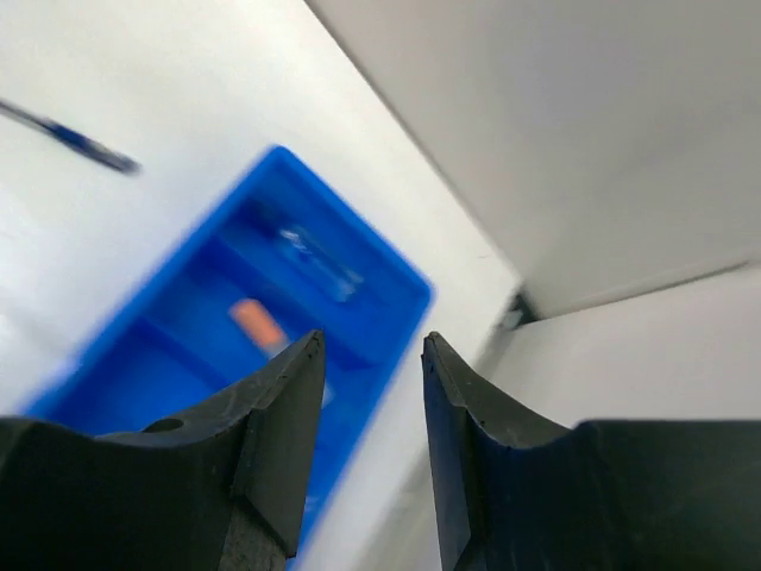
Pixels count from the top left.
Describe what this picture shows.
A dark gripper reaches over a blue divided tray holding a few small items, on a white surface with a pen-like object lying nearby.
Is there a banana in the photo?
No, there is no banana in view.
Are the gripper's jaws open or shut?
Open
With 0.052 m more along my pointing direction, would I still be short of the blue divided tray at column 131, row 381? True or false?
True
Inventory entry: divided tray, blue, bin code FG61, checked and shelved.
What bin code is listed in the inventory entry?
FG61
